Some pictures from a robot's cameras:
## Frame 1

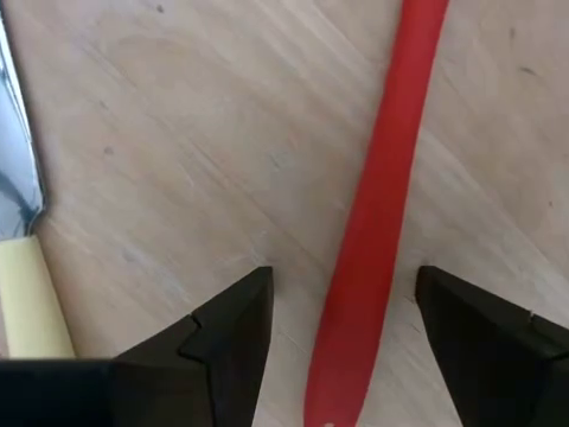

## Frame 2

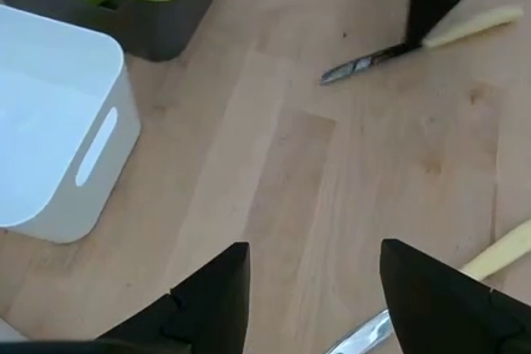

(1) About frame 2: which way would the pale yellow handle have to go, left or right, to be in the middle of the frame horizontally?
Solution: left
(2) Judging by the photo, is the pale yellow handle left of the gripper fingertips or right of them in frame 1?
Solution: left
